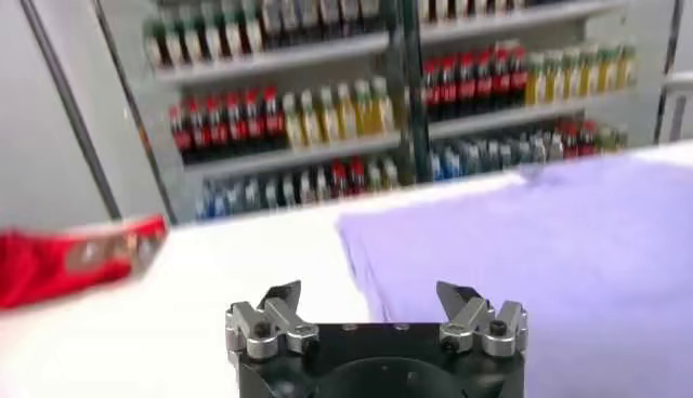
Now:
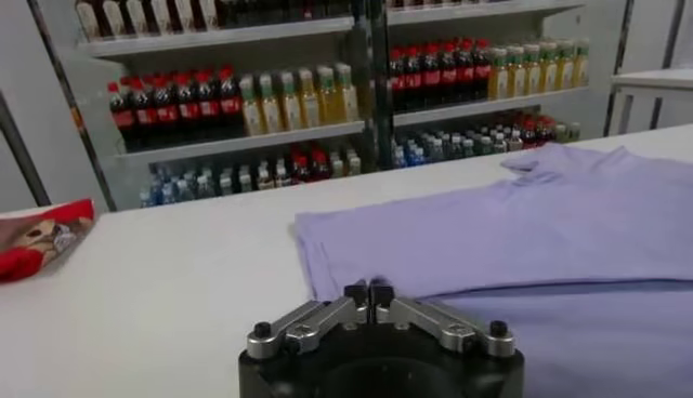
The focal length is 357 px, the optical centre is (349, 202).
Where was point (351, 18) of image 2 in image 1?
[385, 36]
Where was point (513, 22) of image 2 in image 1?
[553, 25]
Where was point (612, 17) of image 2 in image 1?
[661, 15]
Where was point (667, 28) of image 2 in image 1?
out of view
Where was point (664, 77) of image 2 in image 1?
out of view
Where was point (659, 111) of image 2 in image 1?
out of view
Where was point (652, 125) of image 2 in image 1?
out of view
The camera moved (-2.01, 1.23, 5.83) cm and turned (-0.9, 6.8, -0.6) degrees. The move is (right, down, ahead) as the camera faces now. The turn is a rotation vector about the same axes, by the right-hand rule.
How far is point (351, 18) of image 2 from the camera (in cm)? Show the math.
In image 1: (385, 36)
Lens distortion: small
With the camera's turn undone = (385, 36) rotated by (0.9, -6.8, 0.6) degrees = (344, 30)
Shift in y = 30 - 18 = 12 px
Pixels from centre = 30 - 202 = -172 px
Depth = (focal length × move down - pixels from centre × move ahead) / shift = (357 × 1.23 - (-172) × 5.83) / 12 = (439.11 - (-1002.76)) / 12 = 1441.87 / 12 = 120.2 cm
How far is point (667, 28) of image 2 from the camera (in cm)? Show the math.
In image 1: out of view, so can't triangulate
Depth ≈ 218.0 cm
